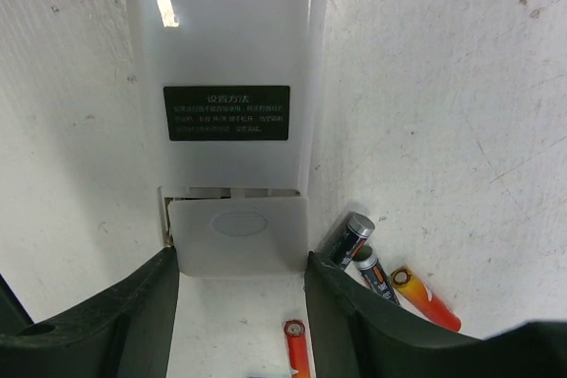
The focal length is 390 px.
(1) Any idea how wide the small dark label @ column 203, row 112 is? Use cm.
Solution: It's about 1.6 cm across.
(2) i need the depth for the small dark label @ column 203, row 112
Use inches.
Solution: It's roughly 4.5 in from the lens.
